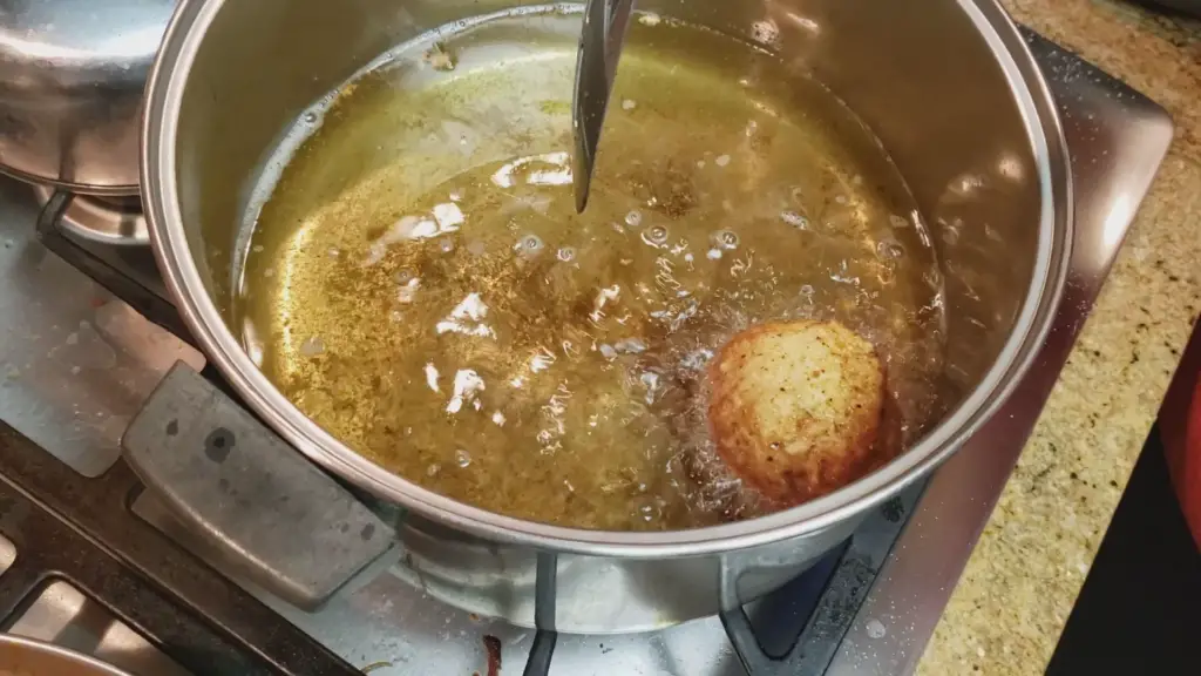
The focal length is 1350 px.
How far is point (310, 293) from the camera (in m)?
0.55
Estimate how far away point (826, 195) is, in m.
0.59
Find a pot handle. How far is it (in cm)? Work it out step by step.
Pixel: (249, 492)
Opposite edges: (143, 407), (352, 576)
Apparent size = sqrt((352 - 143)**2 + (576 - 407)**2) = 269 px
Real size ~ 8.0 cm
Depth = focal length * real size / apparent size = 1350 * 8.0 / 269 = 40.1 cm
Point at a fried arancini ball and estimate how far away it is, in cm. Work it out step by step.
Pixel: (795, 406)
Opposite edges: (768, 498), (821, 323)
Apparent size = sqrt((821 - 768)**2 + (498 - 323)**2) = 183 px
Real size ~ 6.4 cm
Depth = focal length * real size / apparent size = 1350 * 6.4 / 183 = 47.2 cm
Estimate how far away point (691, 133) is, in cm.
60.0
